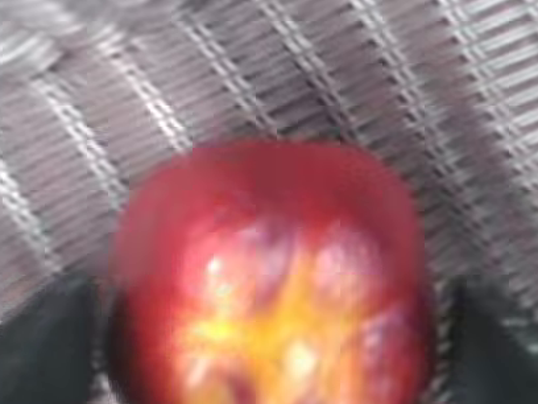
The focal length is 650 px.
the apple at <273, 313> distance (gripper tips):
2.9cm.
